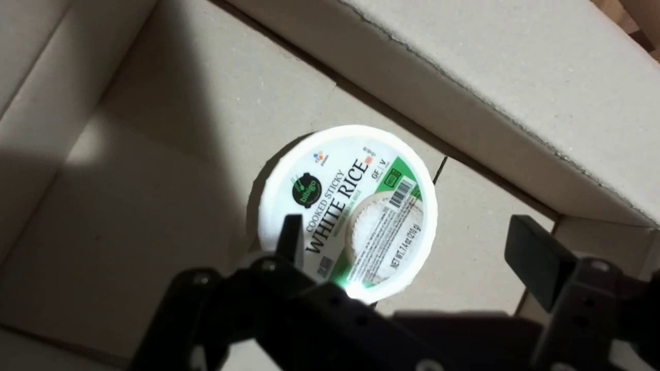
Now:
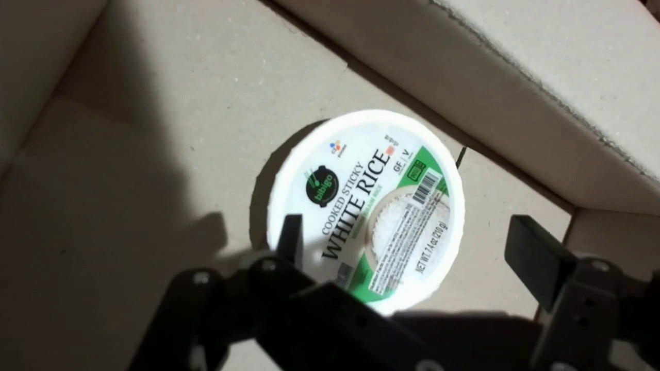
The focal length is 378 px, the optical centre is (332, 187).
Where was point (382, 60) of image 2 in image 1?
[365, 81]
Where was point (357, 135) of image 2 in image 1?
[337, 147]
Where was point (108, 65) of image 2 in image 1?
[135, 90]
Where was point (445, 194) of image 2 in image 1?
[419, 199]
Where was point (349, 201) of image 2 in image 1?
[331, 203]
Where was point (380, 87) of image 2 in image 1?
[366, 103]
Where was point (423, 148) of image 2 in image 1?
[398, 159]
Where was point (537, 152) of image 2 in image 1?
[510, 163]
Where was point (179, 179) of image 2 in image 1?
[190, 182]
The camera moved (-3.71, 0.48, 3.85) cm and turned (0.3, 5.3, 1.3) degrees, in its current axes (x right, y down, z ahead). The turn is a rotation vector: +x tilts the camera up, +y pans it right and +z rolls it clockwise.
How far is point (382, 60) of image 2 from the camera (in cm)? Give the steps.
Match in image 1: (365, 81)
Lens distortion: small
Corrected for the turn = (365, 81) rotated by (-0.3, -5.3, -1.3) degrees = (328, 83)
Disparity in x = 328 - 382 = -54 px
Pixels from centre = 328 - 332 = -4 px
Depth = (focal length * move right - pixels from centre * move ahead) / disparity = (378 * (-3.71) - (-4) * 3.85) / (-54) = (-1402.38 - (-15.4)) / (-54) = -1386.98 / (-54) = 25.7 cm
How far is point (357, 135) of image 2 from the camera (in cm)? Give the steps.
Match in image 1: (337, 147)
Lens distortion: small
Corrected for the turn = (337, 147) rotated by (-0.3, -5.3, -1.3) degrees = (301, 149)
Disparity in x = 301 - 357 = -56 px
Pixels from centre = 301 - 332 = -31 px
Depth = (focal length * move right - pixels from centre * move ahead) / disparity = (378 * (-3.71) - (-31) * 3.85) / (-56) = (-1402.38 - (-119.35)) / (-56) = -1283.03 / (-56) = 22.9 cm
